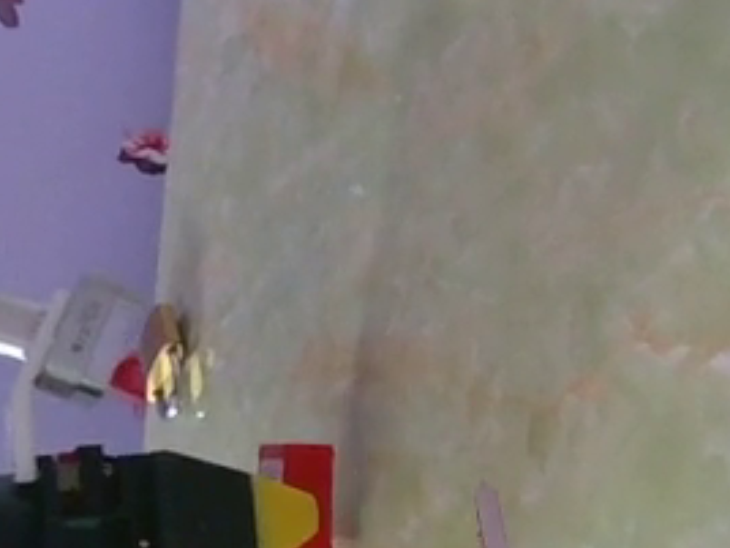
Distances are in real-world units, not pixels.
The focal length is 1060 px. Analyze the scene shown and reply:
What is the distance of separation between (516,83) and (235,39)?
1.085 ft

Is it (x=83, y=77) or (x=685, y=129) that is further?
(x=83, y=77)

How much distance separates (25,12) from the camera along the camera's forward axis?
0.849 metres

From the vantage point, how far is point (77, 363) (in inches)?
15.84

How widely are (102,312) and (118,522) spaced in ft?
0.269

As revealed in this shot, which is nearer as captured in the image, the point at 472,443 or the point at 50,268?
the point at 472,443

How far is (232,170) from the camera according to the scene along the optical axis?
2.105ft

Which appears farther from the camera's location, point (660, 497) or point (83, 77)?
point (83, 77)

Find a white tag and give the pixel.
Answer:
(91, 336)

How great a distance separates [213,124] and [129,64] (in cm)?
22.0

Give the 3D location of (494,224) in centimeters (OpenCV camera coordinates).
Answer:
(4.6, -1.7, 37.3)

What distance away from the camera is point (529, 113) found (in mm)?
364

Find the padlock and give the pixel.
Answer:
(320, 467)

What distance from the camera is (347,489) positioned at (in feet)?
1.456

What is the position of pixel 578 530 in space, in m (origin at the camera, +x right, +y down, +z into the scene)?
(0.063, 0.075, 0.303)

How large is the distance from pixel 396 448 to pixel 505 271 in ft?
0.302

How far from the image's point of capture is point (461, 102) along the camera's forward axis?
0.407 m

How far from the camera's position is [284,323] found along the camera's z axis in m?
0.534

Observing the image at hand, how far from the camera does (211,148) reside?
68.1cm
